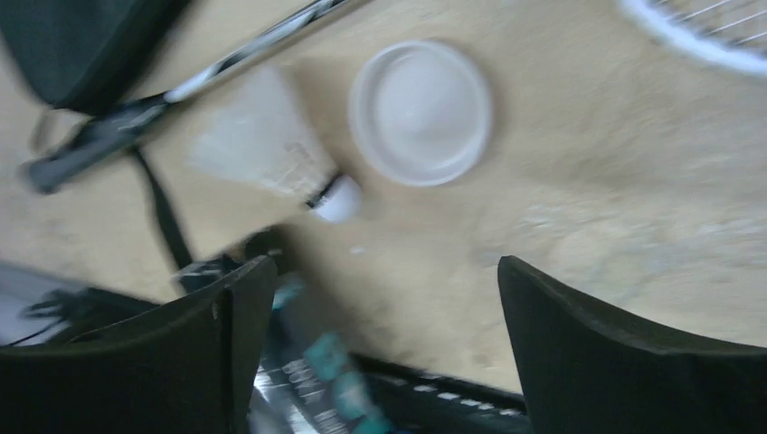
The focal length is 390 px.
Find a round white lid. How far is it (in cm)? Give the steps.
Pixel: (419, 99)
Edge pixels: (421, 41), (421, 185)
Span in pixels = 185 - 41 = 144 px
Physical span: about 6.7 cm
Depth = focal length * physical span / span in pixels = 390 * 6.7 / 144 = 18.1 cm
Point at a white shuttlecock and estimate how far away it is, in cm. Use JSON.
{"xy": [260, 149], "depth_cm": 24.0}
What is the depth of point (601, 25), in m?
0.145
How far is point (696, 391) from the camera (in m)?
0.055
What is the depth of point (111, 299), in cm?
42.4
